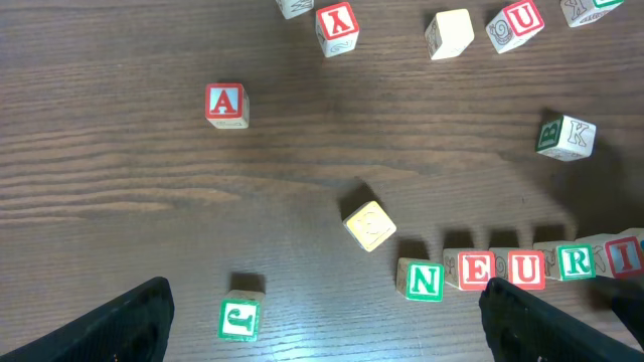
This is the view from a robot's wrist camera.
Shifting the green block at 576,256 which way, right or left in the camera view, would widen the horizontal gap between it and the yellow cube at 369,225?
right
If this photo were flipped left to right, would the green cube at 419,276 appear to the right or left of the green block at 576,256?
right
